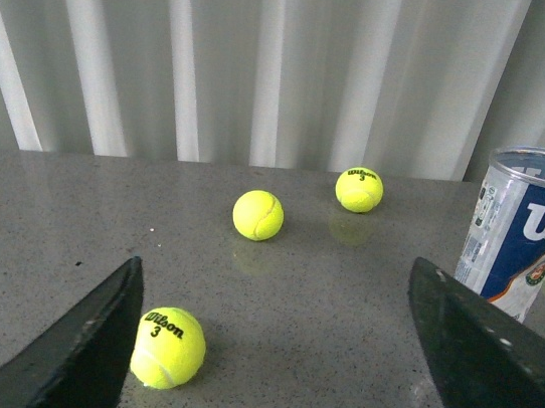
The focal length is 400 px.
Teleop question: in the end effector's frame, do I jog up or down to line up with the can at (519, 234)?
In gripper coordinates, the vertical direction toward the can at (519, 234) is down.
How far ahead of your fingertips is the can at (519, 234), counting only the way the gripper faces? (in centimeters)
In the pointing direction, the distance still to close between the jaws and the can at (519, 234) is 17.2 centimeters.
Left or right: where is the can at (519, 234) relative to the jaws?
To center on the can at (519, 234), the arm must translate right.
